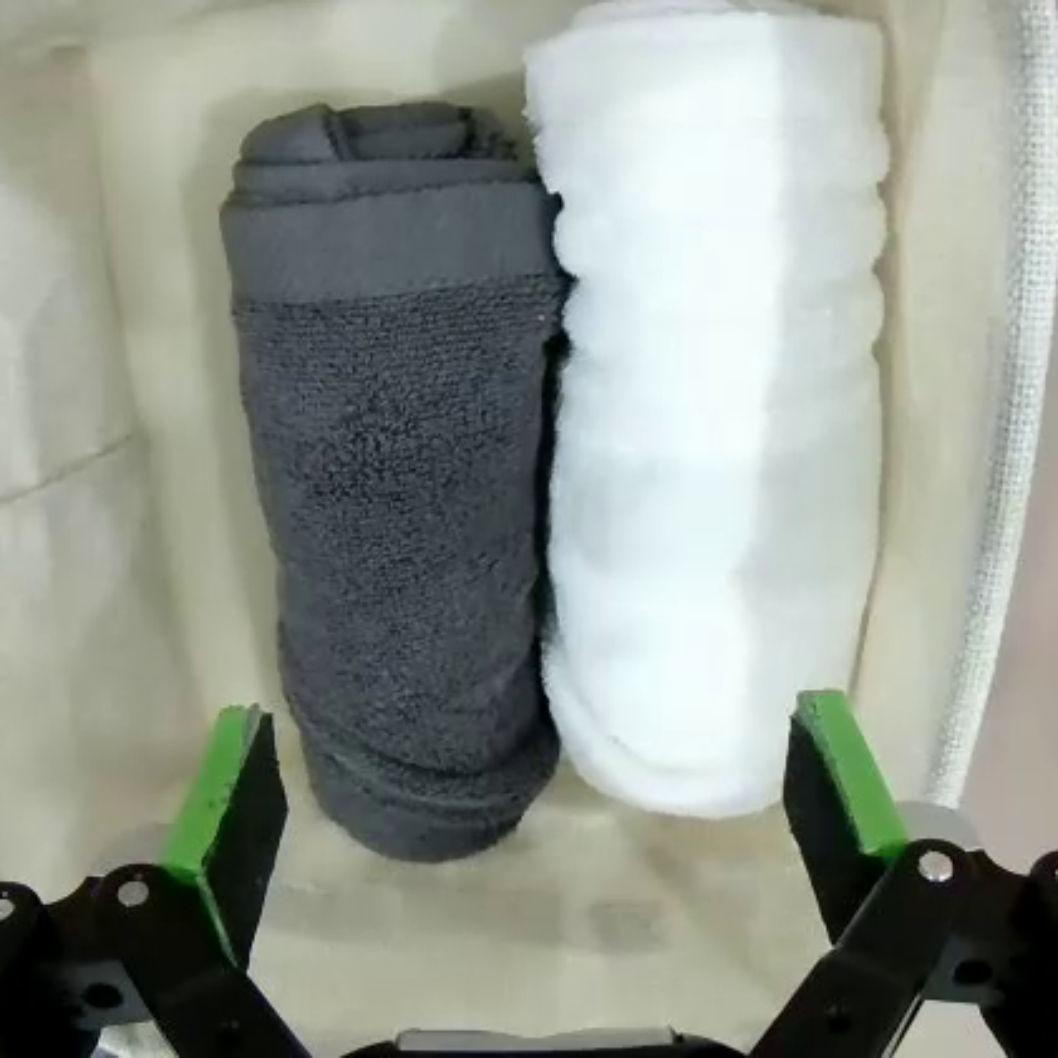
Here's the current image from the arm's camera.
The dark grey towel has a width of 2.8 inches.
